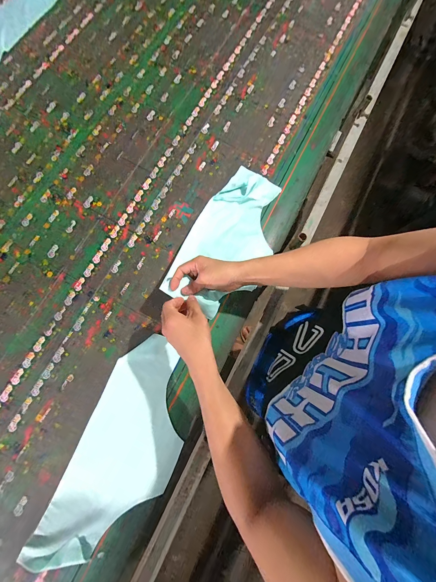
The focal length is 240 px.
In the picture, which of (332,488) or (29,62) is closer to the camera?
(332,488)

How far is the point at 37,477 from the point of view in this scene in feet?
1.548

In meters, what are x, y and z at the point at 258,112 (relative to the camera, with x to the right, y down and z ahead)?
(0.115, -0.502, 0.673)

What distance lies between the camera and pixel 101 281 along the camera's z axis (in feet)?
1.835

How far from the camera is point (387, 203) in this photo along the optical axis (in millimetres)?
1753

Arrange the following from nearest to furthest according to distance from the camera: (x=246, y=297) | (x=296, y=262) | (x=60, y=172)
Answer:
(x=296, y=262)
(x=246, y=297)
(x=60, y=172)

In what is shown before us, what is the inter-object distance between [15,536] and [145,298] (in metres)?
0.507

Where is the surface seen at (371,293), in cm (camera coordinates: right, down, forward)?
(20.2, 0.3, 31.5)

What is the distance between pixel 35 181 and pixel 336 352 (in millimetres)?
781

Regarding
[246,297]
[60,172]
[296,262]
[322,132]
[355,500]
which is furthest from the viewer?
[322,132]

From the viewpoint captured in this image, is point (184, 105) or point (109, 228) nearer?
point (109, 228)

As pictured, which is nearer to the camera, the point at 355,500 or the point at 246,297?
the point at 355,500

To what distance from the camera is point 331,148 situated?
67.7 centimetres

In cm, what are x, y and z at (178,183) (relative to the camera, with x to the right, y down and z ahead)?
(-10.2, -27.6, 61.6)

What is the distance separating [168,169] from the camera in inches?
24.66

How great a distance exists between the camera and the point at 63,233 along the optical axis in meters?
0.581

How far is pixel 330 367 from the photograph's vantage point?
0.335 meters

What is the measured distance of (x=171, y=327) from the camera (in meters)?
0.386

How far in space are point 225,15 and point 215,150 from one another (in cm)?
48.5

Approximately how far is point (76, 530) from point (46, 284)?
1.629 ft

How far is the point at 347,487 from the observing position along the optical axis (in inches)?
7.47

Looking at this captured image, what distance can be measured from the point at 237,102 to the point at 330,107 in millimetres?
274

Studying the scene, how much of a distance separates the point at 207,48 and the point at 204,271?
723 millimetres
